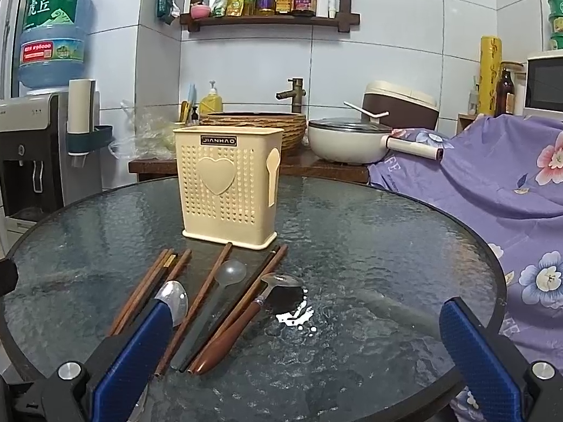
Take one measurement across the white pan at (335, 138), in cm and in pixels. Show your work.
Actual size ~ 12.0 cm
Opposite edges: (372, 162), (377, 124)
Size in the image = sqrt((377 - 372)**2 + (162 - 124)**2) = 38 px
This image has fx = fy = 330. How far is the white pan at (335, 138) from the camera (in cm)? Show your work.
Distance from the camera = focal length * actual size / size in the image = 330 * 12.0 / 38 = 104.2 cm
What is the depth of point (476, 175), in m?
0.853
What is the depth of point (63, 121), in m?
0.805
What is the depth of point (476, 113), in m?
1.298
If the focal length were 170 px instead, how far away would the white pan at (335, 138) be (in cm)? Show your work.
Distance from the camera = focal length * actual size / size in the image = 170 * 12.0 / 38 = 53.7 cm
